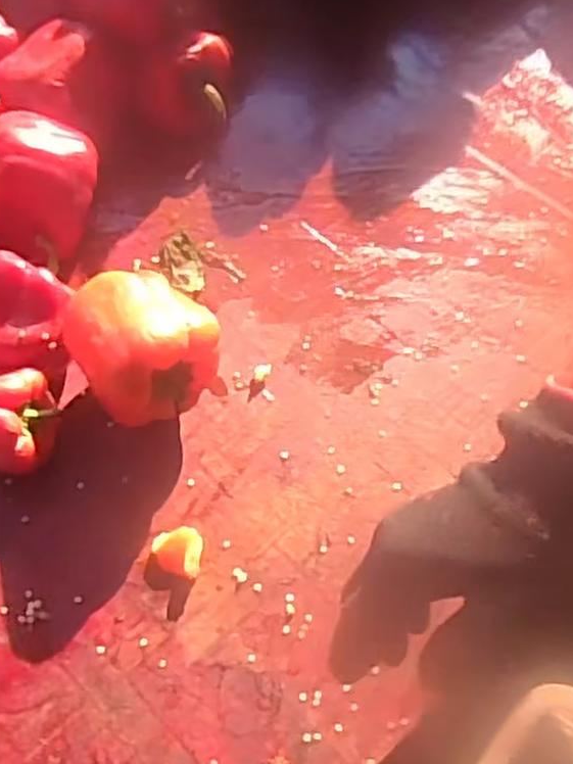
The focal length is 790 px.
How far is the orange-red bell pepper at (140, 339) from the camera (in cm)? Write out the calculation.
Endpoints: (136, 270), (136, 428)
Real span ≈ 10.0 cm
Span in pixels = 428 - 270 = 158 px
Distance = focal length · real span / span in pixels = 790 · 10.0 / 158 = 50.0 cm
